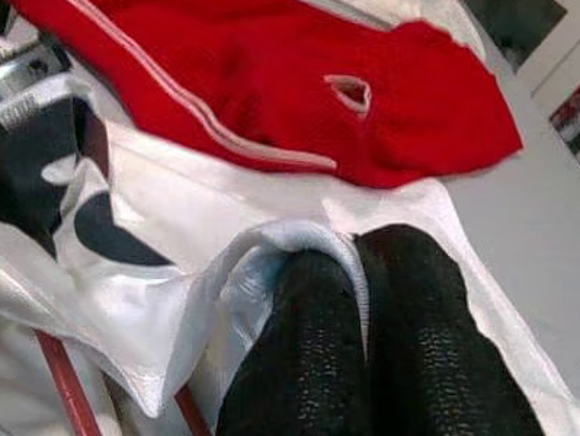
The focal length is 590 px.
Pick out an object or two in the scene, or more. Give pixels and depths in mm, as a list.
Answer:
- white shirt (294, 234): 90 mm

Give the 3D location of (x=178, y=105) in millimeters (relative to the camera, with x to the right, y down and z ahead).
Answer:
(-71, -72, 374)

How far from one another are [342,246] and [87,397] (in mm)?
158

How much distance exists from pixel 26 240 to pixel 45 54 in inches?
2.24

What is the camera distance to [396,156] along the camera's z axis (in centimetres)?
50.8

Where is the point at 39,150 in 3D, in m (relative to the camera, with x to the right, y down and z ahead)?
(-0.080, -0.022, 0.191)

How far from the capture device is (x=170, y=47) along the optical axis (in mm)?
438

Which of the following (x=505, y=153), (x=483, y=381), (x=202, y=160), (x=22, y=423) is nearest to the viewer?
(x=483, y=381)

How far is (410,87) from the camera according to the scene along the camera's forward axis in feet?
2.065

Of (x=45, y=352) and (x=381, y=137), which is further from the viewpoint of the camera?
(x=381, y=137)

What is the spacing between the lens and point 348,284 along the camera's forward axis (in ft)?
0.261

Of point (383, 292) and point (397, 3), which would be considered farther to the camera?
point (397, 3)

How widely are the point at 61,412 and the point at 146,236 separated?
0.104 m

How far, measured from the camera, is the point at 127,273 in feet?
0.756

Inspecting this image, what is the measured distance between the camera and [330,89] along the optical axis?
40.1cm

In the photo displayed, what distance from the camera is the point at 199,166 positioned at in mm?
358

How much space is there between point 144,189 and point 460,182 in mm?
371

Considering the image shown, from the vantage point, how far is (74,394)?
20.3 centimetres
